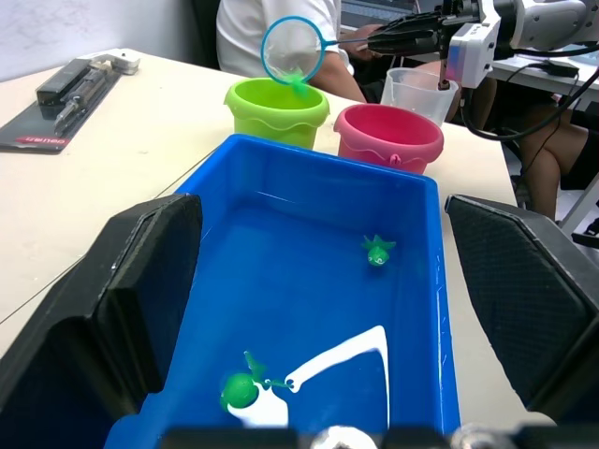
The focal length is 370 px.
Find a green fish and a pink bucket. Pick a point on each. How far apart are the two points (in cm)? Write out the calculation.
Green fish: at (377, 248), depth ≈ 32.2 cm
Pink bucket: at (406, 147), depth ≈ 33.9 cm
Difference across the image ≈ 9.7 cm
Depth difference = 33.9 − 32.2 = 1.7 cm
Straight-line distance = √(difference across the image² + depth difference²) = √(9.7² + 1.7²) = 9.8 cm
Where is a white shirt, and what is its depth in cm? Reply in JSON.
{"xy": [244, 21], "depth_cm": 83.6}
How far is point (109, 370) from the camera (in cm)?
6.1
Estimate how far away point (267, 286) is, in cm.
28.5
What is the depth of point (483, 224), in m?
0.08
